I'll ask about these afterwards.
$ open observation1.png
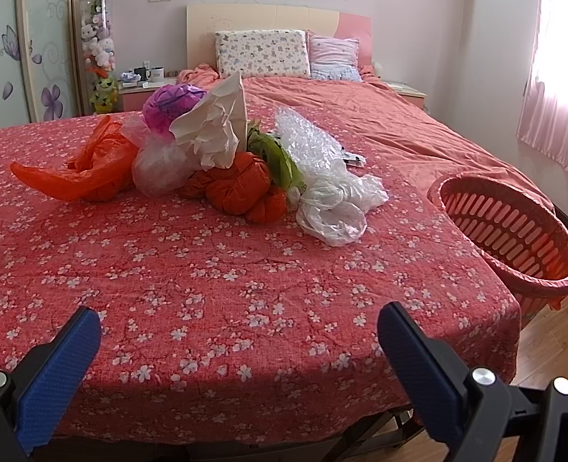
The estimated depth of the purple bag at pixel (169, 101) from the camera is 0.31 metres.
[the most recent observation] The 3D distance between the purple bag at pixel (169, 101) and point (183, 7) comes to 2.38 metres.
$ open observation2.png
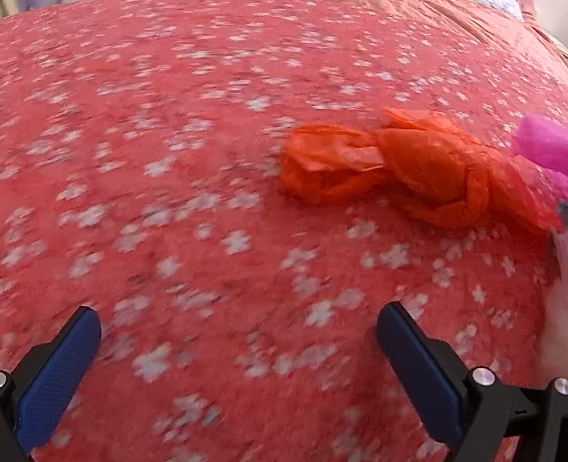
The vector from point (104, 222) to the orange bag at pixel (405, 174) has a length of 0.13 metres.
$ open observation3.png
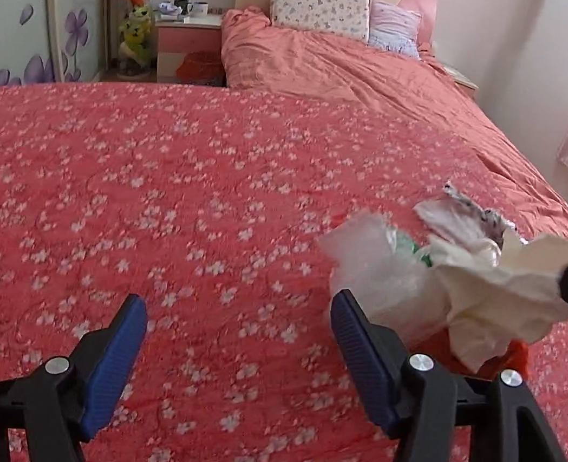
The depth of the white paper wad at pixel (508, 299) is 0.15 metres.
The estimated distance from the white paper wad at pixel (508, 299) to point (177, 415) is 0.19 metres.
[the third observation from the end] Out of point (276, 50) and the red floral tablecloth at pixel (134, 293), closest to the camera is the red floral tablecloth at pixel (134, 293).
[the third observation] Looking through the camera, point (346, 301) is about 0.11 metres away.
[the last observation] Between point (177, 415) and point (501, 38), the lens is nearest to point (177, 415).
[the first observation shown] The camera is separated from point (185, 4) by 2.01 metres.
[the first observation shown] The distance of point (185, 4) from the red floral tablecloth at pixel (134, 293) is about 2.56 metres.
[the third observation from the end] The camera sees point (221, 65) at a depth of 2.08 metres.
